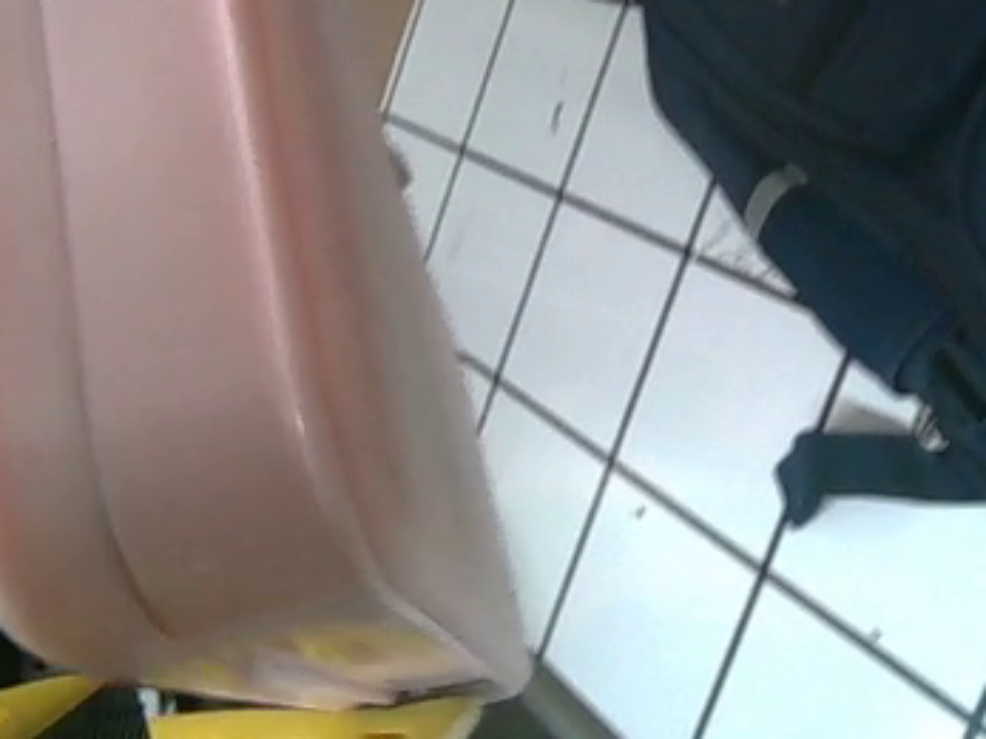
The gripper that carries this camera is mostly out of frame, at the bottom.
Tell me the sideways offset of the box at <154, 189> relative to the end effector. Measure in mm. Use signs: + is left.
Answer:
35
